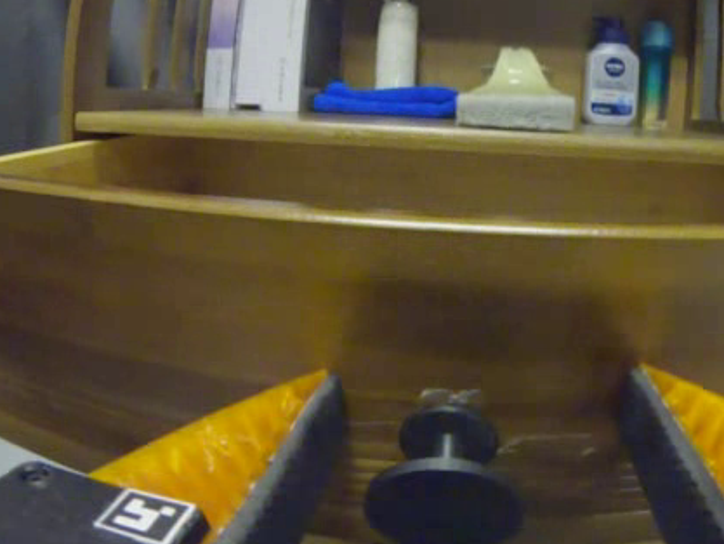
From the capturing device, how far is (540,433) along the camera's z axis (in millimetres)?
156

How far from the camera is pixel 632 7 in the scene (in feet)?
1.70

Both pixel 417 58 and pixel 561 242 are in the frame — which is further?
pixel 417 58

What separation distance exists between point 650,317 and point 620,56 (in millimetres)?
500

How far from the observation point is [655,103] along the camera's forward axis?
53.6 centimetres

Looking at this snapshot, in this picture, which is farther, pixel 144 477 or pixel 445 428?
pixel 445 428

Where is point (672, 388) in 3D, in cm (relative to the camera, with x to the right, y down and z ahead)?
(7.7, 3.9, 12.7)

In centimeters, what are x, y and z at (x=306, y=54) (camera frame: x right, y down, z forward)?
(-6.0, -23.0, 49.3)

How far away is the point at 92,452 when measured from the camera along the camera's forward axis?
20.2 centimetres

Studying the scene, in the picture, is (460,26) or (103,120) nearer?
(103,120)

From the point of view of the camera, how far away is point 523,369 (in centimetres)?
14.8

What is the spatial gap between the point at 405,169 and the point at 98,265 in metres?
0.27

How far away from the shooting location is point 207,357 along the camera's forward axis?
0.549 feet

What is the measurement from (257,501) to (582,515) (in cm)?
12.3

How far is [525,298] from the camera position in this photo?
140 mm

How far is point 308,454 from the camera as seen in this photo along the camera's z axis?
4.93 inches

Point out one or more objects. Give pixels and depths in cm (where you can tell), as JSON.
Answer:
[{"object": "folded blue cloth", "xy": [386, 99], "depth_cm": 48.6}, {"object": "wooden drawer", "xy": [99, 310], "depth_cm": 17.1}, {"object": "pale sponge-like block", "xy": [516, 92]}, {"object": "white spray bottle", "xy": [398, 26], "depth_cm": 54.9}]

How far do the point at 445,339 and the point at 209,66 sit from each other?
0.46 metres
